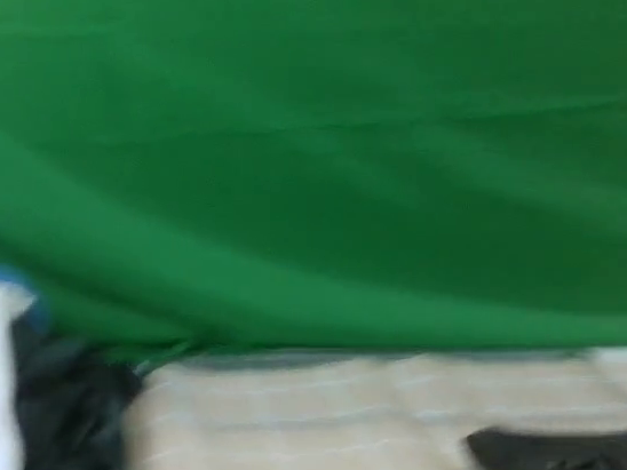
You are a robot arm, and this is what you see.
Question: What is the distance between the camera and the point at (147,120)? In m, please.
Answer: 0.639 meters.

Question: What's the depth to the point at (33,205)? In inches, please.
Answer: 25.0 inches.

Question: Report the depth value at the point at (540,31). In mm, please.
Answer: 656 millimeters.

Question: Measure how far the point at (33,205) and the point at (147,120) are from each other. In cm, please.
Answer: 8.9 centimeters.

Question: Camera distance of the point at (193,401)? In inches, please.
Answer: 23.9 inches.

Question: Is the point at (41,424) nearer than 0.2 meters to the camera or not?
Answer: No.

